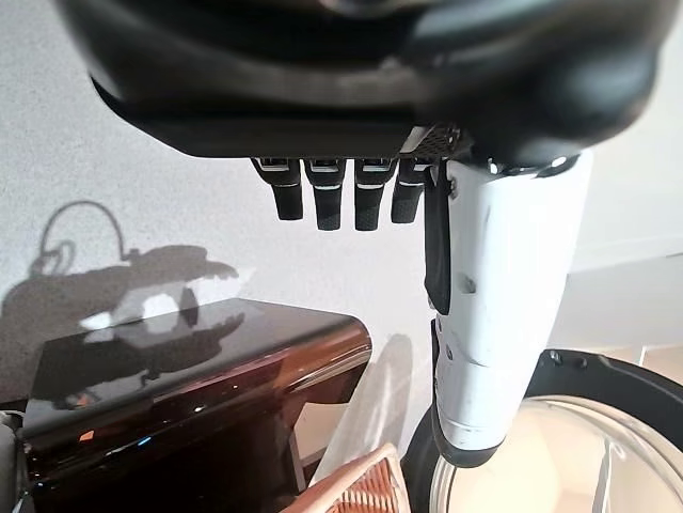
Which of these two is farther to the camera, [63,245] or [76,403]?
[63,245]

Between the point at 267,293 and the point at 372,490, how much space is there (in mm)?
469

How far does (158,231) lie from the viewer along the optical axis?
0.600m

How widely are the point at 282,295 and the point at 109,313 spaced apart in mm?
301

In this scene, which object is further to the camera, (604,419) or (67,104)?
(67,104)

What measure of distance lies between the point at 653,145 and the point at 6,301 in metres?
1.921

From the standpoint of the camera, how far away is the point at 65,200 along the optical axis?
530 mm

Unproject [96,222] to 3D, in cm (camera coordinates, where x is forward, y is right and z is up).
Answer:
(54.9, -40.7, 4.4)

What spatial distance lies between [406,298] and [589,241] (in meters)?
1.056

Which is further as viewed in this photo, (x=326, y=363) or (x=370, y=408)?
(x=370, y=408)

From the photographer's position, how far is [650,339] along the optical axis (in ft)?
3.032

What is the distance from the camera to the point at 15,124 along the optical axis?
0.512 metres

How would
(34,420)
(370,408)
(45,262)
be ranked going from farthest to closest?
(370,408) → (45,262) → (34,420)

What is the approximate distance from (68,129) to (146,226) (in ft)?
0.615

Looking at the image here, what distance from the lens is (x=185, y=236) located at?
0.625 m

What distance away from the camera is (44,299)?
0.493m

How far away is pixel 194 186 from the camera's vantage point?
0.651 metres

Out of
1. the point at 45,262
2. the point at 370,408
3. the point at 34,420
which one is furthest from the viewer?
the point at 370,408

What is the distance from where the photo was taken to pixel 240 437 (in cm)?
28.3

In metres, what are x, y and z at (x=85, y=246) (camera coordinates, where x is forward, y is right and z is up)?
(0.535, -0.413, 0.006)

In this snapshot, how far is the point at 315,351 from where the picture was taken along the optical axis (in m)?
0.328

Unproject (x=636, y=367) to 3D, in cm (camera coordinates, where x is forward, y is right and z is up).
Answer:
(39.5, 33.6, -13.7)
